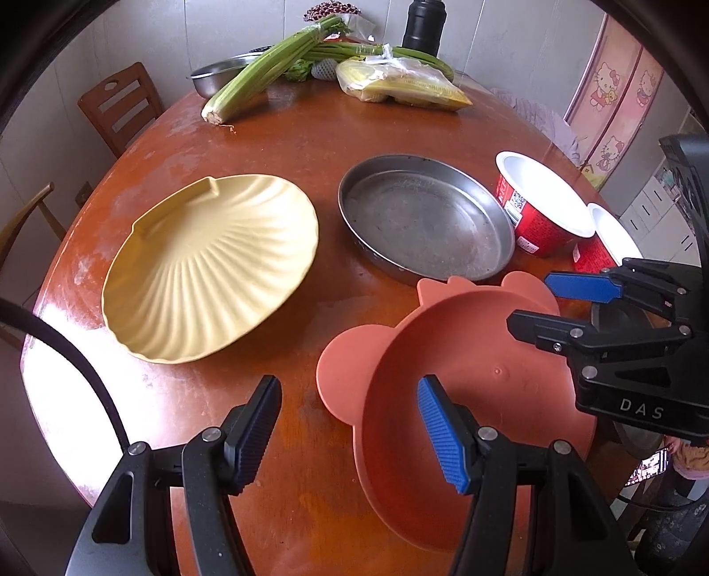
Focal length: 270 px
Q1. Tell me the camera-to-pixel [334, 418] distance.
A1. 5.1 inches

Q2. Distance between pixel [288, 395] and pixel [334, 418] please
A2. 1.0 inches

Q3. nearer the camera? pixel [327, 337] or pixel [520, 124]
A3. pixel [327, 337]

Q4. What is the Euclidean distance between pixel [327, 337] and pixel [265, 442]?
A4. 2.9 inches

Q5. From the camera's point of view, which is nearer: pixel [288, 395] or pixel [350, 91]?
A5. pixel [288, 395]

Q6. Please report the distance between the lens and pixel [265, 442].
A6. 3.5 inches

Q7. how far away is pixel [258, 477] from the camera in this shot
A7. 4.4 inches

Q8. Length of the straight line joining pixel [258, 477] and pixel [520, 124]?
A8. 28.6 inches

